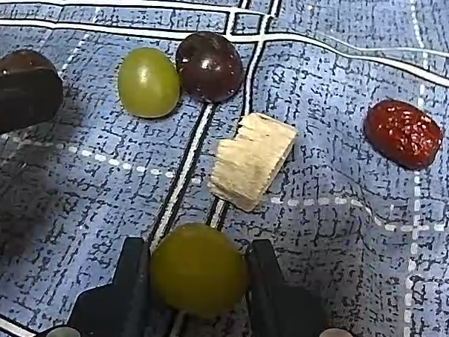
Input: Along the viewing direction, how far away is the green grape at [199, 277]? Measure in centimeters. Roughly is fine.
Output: Somewhere near 11 centimeters.
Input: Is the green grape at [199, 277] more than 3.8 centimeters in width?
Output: No.
